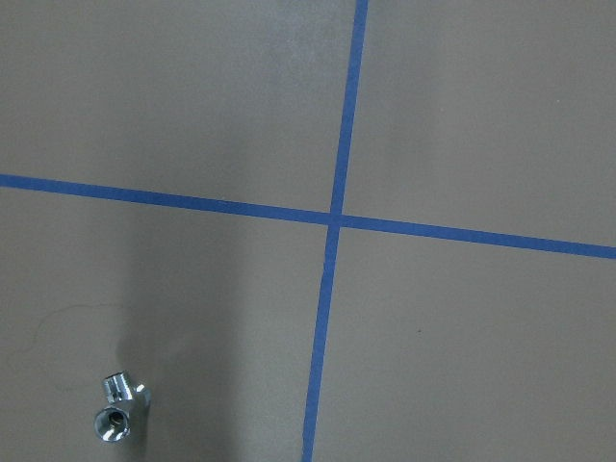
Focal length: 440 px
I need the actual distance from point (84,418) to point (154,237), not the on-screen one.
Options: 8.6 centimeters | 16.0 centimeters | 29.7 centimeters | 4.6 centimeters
16.0 centimeters
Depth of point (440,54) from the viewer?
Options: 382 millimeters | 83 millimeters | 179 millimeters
382 millimeters
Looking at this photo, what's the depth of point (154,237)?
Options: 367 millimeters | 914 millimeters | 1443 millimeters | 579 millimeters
367 millimeters
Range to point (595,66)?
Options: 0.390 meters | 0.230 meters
0.390 meters
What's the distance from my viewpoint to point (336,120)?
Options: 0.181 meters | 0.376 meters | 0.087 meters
0.376 meters
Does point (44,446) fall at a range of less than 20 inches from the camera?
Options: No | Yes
Yes
